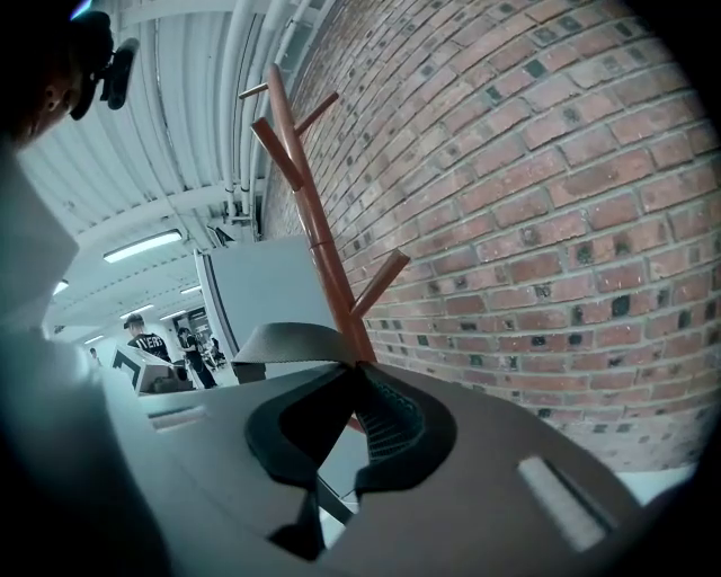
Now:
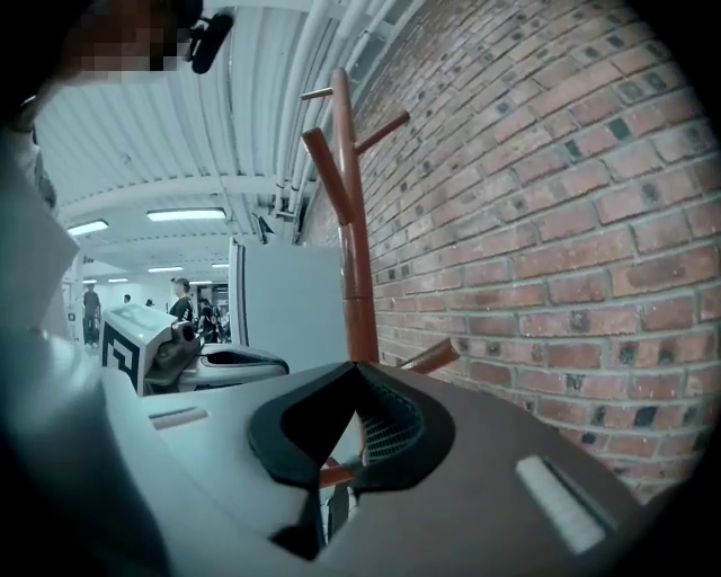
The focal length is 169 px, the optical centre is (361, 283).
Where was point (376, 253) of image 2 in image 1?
[338, 229]
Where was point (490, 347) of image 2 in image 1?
[458, 282]
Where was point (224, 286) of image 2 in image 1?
[199, 310]
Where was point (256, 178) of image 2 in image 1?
[203, 189]
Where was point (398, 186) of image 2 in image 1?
[344, 161]
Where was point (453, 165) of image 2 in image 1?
[390, 130]
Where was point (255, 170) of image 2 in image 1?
[201, 181]
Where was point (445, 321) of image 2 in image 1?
[413, 272]
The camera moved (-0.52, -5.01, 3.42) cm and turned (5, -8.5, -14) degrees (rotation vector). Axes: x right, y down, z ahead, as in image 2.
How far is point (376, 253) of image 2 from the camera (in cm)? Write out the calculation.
In image 1: (338, 229)
Lens distortion: small
Corrected for the turn = (338, 229) rotated by (-5, 8.5, 14) degrees = (375, 244)
Shift in y = 244 − 253 = -9 px, too small to triangulate
Depth ≈ 73.1 cm
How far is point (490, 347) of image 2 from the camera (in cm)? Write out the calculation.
In image 1: (458, 282)
Lens distortion: too large to triangulate
Depth ≈ 31.7 cm
